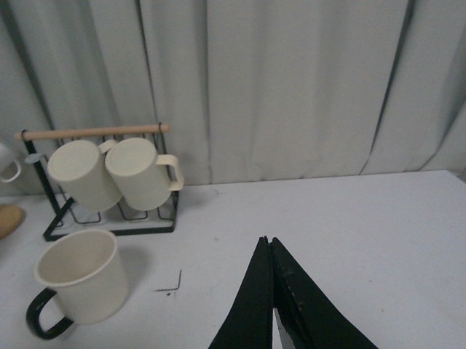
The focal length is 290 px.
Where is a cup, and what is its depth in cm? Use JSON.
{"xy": [80, 269], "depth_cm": 39.9}
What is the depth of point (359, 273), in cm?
43.3
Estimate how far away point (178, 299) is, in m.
0.398
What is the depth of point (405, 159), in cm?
64.5
